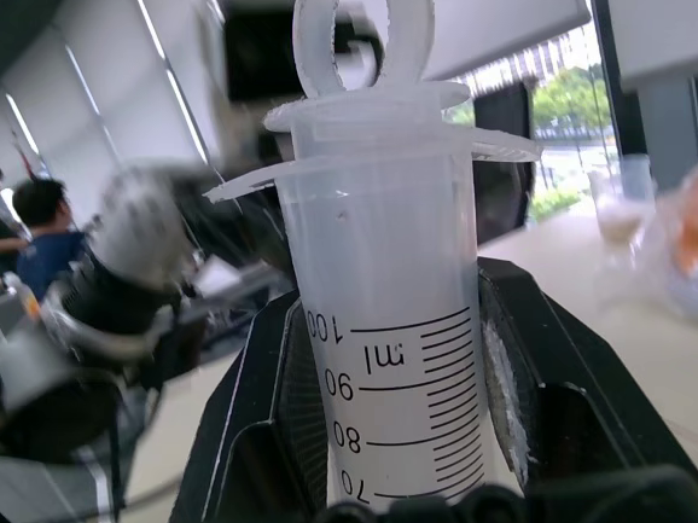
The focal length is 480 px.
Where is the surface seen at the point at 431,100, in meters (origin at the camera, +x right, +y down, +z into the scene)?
(0.013, -0.025, 0.075)

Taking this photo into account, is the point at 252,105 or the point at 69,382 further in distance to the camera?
the point at 69,382

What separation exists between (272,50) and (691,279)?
346mm

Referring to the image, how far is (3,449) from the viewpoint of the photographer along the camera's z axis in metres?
0.269

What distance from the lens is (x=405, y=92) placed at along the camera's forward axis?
74 millimetres

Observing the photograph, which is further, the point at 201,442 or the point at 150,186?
the point at 150,186

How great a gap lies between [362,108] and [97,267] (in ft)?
0.759

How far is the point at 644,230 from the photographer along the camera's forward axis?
43.6 cm

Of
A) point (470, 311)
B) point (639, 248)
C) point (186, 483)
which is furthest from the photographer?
point (639, 248)

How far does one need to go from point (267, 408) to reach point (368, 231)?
0.100 feet

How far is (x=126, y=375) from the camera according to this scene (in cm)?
29.5

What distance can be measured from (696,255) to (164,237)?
1.255ft

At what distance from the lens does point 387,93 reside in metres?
0.074

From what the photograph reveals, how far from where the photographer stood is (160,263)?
26.2cm

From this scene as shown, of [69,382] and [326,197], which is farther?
[69,382]

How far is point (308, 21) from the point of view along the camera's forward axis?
8.1 centimetres

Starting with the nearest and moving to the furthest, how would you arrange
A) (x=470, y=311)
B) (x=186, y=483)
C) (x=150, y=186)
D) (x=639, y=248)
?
(x=186, y=483)
(x=470, y=311)
(x=150, y=186)
(x=639, y=248)

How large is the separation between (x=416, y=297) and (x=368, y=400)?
0.020 meters

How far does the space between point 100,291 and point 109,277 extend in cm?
1.3

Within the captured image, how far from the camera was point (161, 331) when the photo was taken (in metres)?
0.299

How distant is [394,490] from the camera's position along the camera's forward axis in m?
0.084

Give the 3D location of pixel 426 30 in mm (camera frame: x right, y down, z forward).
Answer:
(13, -37, 77)

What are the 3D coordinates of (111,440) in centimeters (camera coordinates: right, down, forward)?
(-15.5, 11.7, 30.6)
